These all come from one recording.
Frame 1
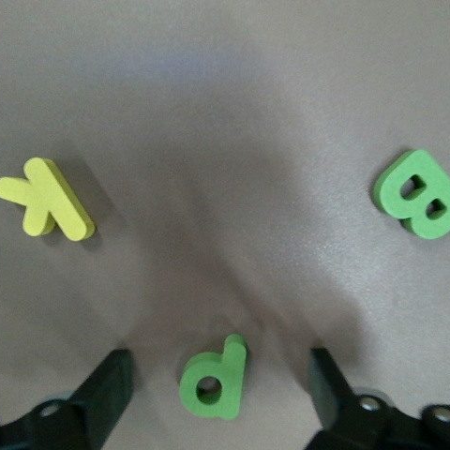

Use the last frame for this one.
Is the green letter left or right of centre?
right
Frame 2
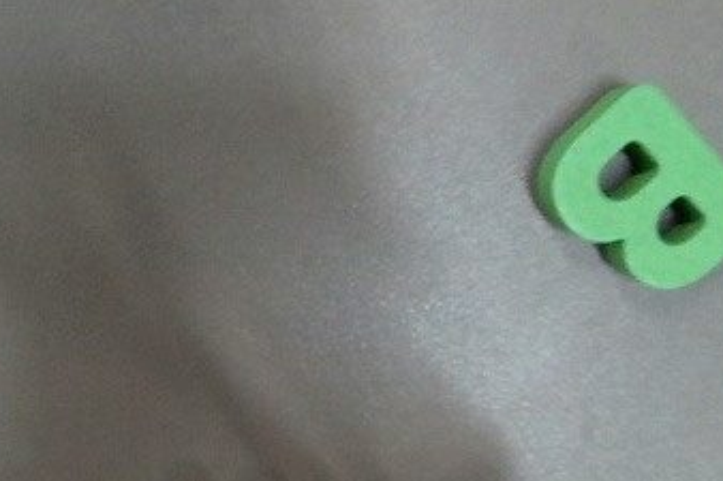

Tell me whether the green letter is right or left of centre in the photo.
right
